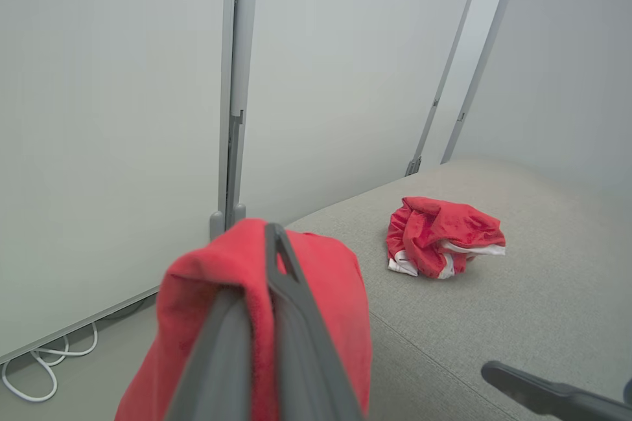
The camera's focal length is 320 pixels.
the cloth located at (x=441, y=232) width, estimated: 0.113 metres
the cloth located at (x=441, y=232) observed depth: 0.443 metres
